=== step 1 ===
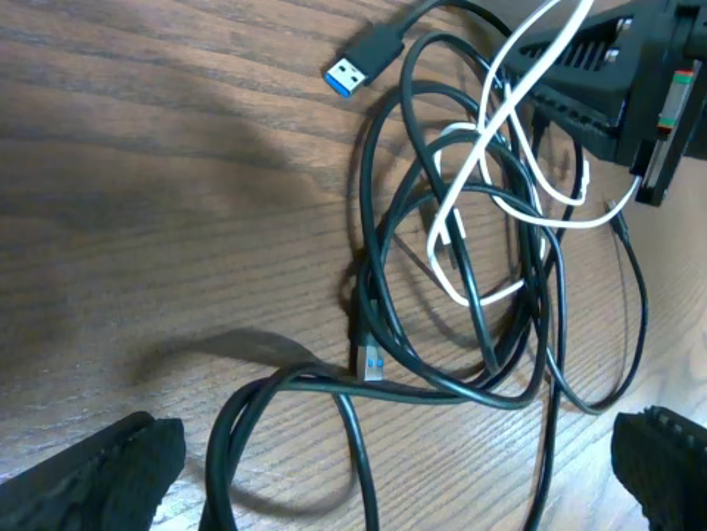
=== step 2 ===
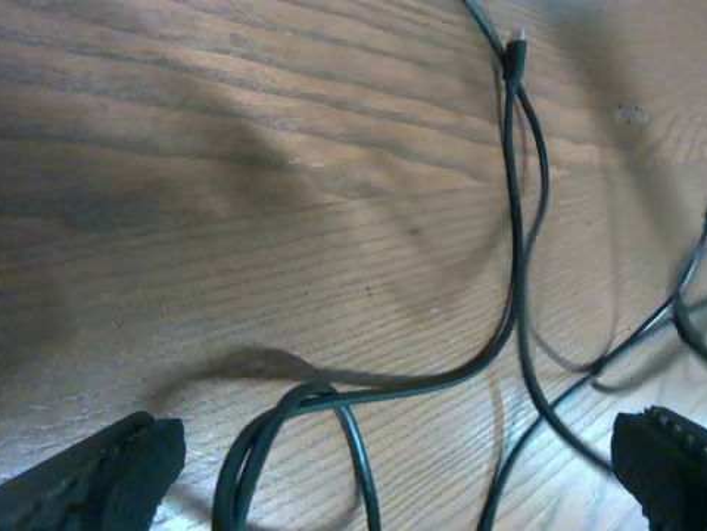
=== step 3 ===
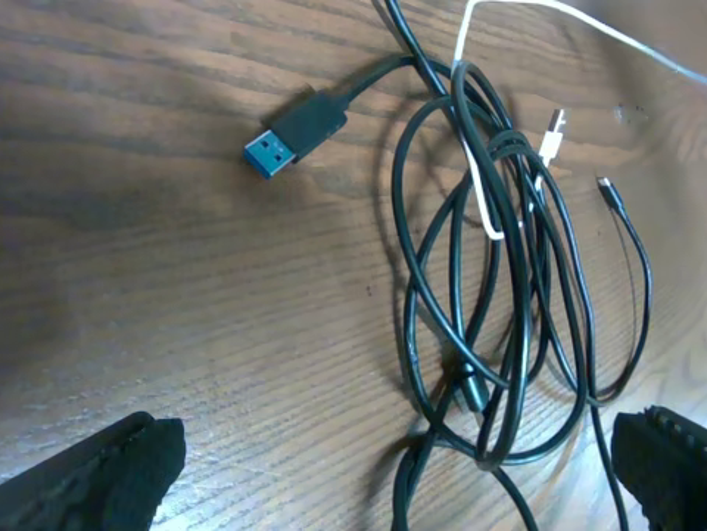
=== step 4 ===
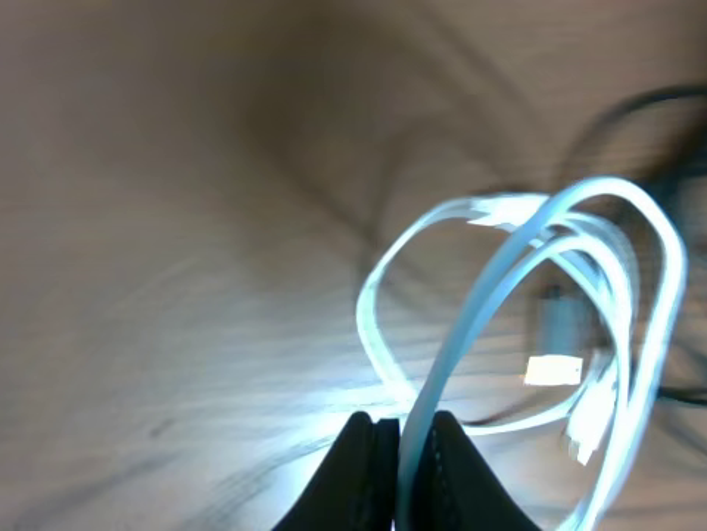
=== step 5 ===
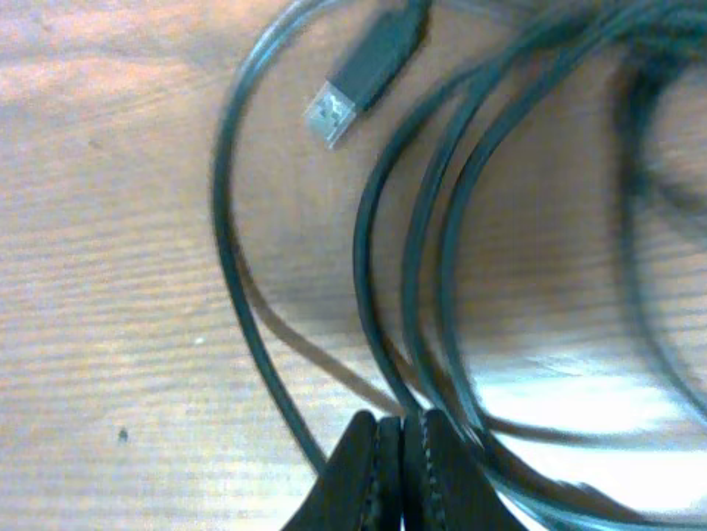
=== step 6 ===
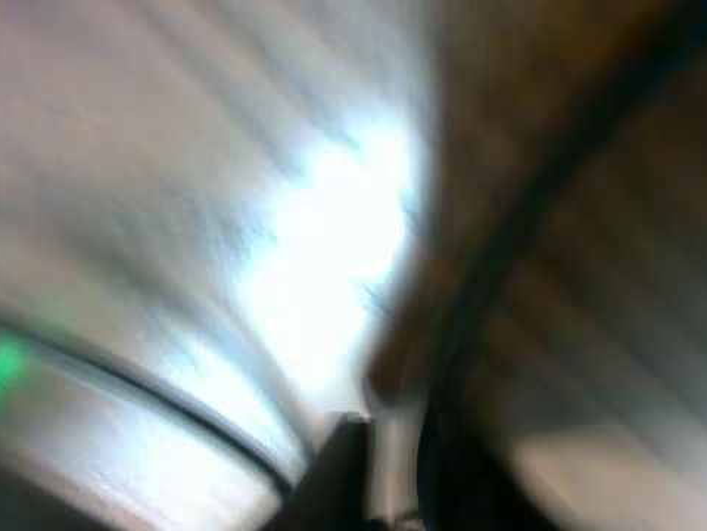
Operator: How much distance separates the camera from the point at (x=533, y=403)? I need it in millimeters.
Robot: 84
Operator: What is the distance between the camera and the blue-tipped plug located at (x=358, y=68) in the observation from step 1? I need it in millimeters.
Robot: 189
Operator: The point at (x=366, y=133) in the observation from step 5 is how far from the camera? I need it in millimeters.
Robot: 136
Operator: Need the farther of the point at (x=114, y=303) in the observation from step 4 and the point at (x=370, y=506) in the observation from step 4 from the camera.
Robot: point at (x=114, y=303) in the observation from step 4
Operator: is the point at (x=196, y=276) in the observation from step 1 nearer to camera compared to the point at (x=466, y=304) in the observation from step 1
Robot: yes
